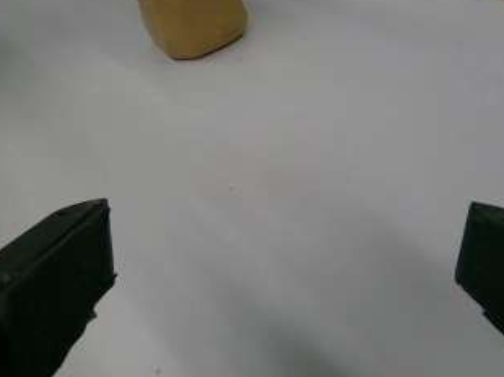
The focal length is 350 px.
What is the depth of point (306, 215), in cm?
18.8
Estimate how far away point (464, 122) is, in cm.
21.2
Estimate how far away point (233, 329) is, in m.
0.16
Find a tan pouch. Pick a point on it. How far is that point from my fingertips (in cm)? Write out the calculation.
Where the fingertips would meet: at (276, 204), depth ≈ 11.2 cm
Tan pouch: at (194, 17), depth ≈ 26.0 cm
Forward = object depth − fingertip depth = 26.0 − 11.2 = 14.8 cm
Right of the fingertips ≈ -4.9 cm
Down from the fingertips ≈ -12.9 cm
Total distance = √(forward² + right² + down²) = √(14.8² + (-4.9)² + (-12.9)²) = 20.2 cm
